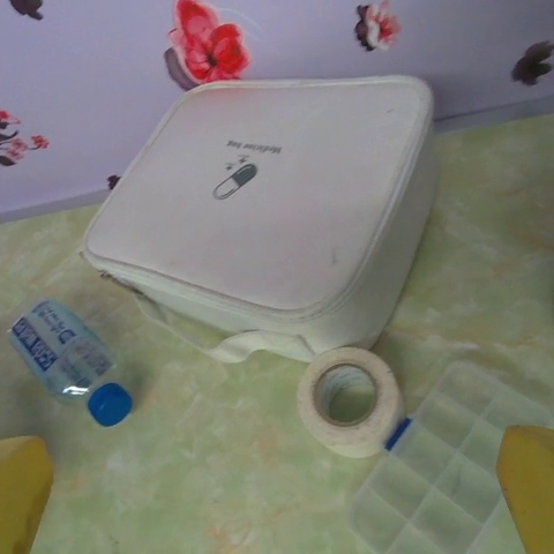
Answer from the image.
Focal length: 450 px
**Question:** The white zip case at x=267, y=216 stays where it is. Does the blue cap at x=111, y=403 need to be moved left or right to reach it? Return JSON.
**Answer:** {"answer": "right"}

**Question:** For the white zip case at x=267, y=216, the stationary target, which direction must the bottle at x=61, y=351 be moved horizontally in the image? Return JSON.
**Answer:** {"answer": "right"}

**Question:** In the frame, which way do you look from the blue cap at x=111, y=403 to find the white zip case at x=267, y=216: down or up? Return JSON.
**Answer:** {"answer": "up"}

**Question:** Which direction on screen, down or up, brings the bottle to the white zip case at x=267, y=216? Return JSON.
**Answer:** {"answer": "up"}

